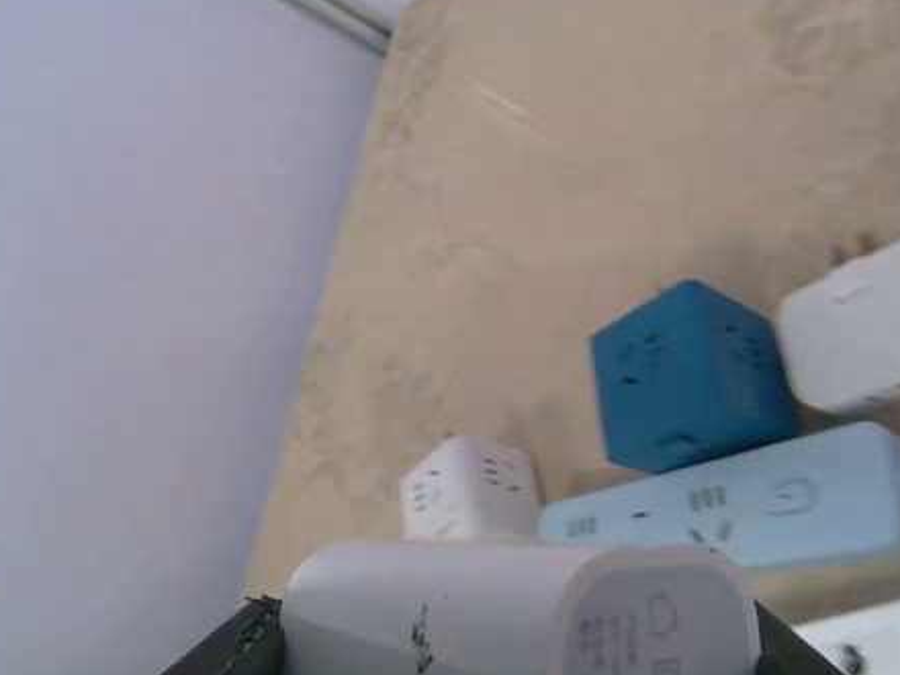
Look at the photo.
(1) Which would a vertical shutter slit moving right-to-left across the frame expose first, the plug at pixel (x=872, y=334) or the dark blue cube at pixel (x=694, y=391)?
Options: the plug | the dark blue cube
Solution: the plug
(2) After a quarter turn clockwise, is the dark blue cube at pixel (x=694, y=391) below or above the plug?
Options: below | above
Solution: above
(3) With image rows numbered from the top starting at zero, is the row number of the plug smaller than that of the small white cube at pixel (x=471, y=491)?
Options: yes | no
Solution: yes
